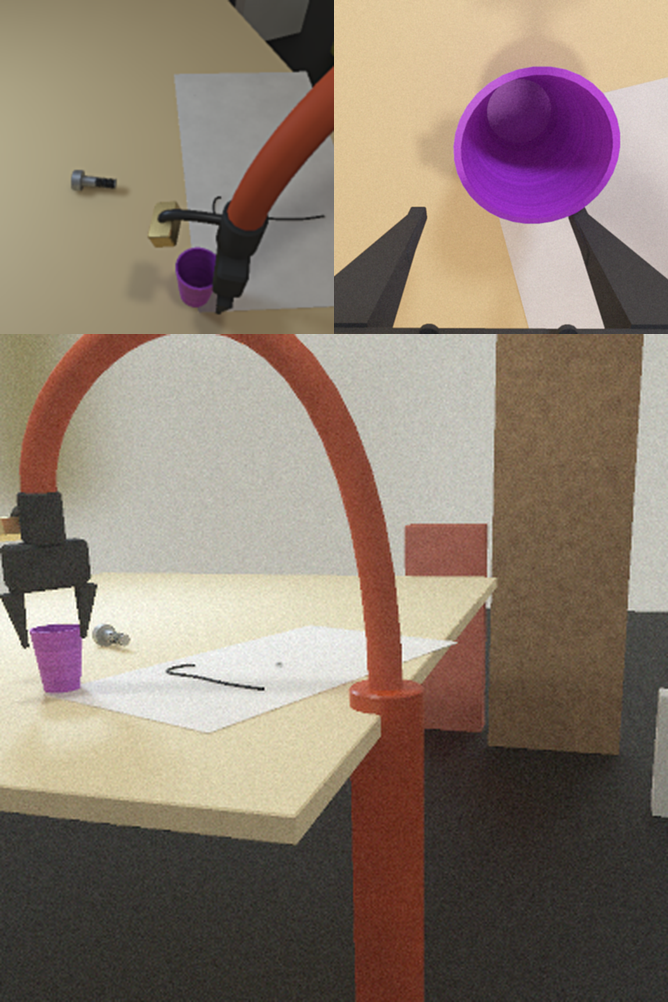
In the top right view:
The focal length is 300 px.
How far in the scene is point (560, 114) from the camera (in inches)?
7.11

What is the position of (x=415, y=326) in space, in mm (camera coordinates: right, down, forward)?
(-79, 147, 275)

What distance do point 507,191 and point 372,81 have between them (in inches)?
4.58

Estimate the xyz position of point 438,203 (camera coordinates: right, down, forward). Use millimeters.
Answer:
(-47, 28, 227)

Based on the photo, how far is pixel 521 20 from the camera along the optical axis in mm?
181

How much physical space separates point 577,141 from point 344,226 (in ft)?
0.62

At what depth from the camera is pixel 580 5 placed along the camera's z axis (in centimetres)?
18.0

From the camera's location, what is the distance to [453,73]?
192 mm

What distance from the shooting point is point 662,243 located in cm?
24.5

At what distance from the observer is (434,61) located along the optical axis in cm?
18.8

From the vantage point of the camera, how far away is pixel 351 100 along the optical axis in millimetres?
196

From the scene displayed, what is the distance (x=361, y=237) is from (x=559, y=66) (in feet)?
0.64

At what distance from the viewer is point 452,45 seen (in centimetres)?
18.5

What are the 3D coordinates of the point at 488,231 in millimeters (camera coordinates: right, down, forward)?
(-10, 51, 238)

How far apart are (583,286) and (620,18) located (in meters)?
0.21

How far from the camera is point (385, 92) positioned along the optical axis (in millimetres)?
194

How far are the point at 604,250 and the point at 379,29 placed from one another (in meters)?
0.17
